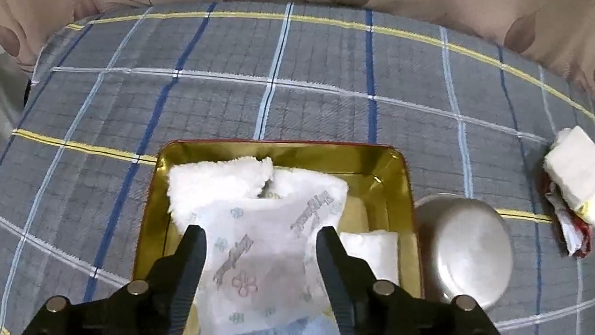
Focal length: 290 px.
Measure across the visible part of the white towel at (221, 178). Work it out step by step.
Physical span ≈ 7.2 cm
Edge pixels: (170, 200), (269, 158)
Span in the image = √((269 − 170)² + (200 − 158)²) = 108 px
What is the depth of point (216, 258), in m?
0.154
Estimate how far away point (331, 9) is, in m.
0.329
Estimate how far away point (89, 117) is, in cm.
27.7
